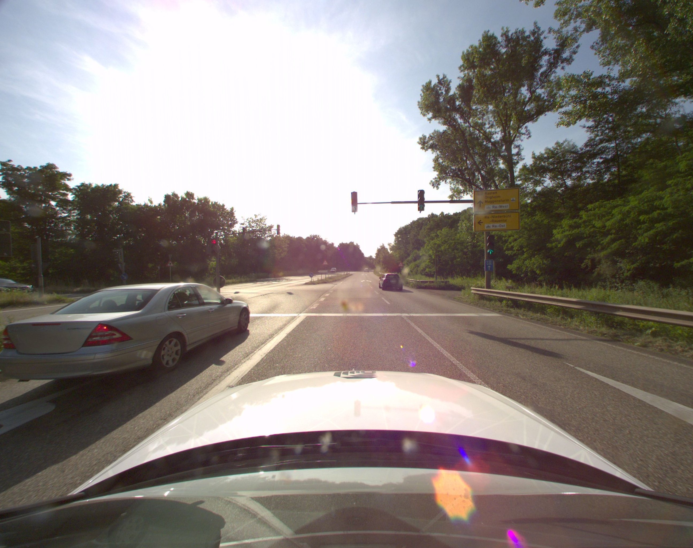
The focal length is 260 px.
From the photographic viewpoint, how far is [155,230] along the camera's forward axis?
37465mm

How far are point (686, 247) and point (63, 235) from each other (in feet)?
210

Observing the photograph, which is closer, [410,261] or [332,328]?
[332,328]

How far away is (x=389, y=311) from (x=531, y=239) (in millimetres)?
24397

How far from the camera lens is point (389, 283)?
827 inches

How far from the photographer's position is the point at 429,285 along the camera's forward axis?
2400 centimetres

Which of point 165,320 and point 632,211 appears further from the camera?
point 632,211

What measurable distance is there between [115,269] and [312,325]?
144 ft

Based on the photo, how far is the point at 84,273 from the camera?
38.5 meters

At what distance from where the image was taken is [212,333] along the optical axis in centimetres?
543

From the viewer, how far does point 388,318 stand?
8.63m

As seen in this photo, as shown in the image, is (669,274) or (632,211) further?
(669,274)

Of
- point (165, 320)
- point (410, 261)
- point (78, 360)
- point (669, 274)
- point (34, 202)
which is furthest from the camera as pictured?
point (410, 261)

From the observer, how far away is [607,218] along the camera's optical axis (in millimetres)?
16929

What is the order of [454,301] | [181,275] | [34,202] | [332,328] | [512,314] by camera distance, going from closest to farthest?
[332,328] < [512,314] < [454,301] < [34,202] < [181,275]

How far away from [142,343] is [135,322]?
0.31 meters

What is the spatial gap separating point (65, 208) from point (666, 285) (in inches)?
2351

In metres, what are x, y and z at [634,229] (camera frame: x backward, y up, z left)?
(-16.24, 2.68, -17.75)

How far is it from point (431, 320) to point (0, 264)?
57072 mm

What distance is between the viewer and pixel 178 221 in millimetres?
40805

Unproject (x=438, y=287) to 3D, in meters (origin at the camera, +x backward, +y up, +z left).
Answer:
(-23.48, -1.36, -7.93)

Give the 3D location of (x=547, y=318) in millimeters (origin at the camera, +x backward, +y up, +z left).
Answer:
(-8140, -1415, -6148)

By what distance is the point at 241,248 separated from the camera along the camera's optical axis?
54440 mm
